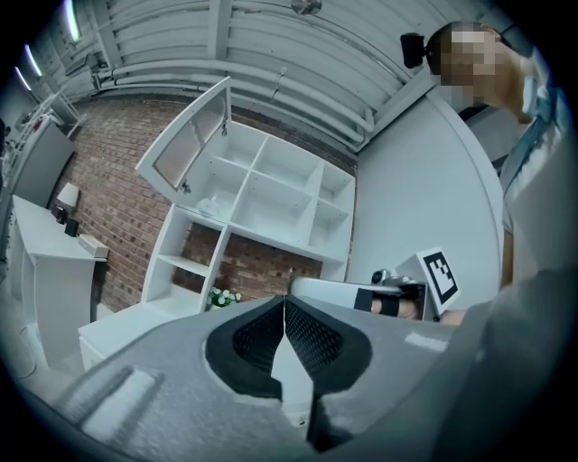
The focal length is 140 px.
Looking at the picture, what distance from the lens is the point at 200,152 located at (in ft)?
1.90

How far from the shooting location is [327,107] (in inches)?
41.95

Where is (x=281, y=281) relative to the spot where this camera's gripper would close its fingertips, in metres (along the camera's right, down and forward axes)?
(-0.044, 0.326, 0.829)

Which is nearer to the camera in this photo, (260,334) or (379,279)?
(260,334)

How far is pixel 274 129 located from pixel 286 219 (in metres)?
0.99

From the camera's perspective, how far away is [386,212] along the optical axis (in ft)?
3.17

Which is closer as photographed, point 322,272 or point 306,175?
point 322,272

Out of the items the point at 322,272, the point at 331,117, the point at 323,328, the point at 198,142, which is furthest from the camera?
the point at 331,117

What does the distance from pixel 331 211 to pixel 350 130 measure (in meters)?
0.96

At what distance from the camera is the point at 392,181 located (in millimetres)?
970

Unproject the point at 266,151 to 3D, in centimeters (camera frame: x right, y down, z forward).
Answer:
(-14.2, -57.2, 90.8)

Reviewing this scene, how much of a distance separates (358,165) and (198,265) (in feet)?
6.12

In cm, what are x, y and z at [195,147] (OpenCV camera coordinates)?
(-43.5, -39.4, 52.4)

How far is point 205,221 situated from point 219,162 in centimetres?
34.2

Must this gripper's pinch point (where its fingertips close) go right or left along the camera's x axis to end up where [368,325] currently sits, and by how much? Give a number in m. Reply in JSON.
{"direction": "right", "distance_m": 0.035}

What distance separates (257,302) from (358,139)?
65.21 inches

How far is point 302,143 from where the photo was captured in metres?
1.28

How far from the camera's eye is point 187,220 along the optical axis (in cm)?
69.0

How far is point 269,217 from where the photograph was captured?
0.94 meters

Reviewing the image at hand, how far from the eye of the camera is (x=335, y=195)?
1.10 metres

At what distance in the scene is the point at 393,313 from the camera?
3.72 inches

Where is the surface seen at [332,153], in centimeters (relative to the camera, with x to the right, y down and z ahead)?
(52.8, -86.3, 139.1)

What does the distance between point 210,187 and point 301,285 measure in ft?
3.11

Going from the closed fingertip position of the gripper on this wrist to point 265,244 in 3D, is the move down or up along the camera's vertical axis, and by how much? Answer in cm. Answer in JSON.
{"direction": "down", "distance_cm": 4.4}

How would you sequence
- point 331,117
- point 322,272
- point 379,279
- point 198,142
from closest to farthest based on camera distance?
1. point 379,279
2. point 198,142
3. point 322,272
4. point 331,117

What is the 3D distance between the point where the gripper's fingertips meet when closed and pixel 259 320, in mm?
47

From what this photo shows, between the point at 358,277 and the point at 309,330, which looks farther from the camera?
the point at 358,277
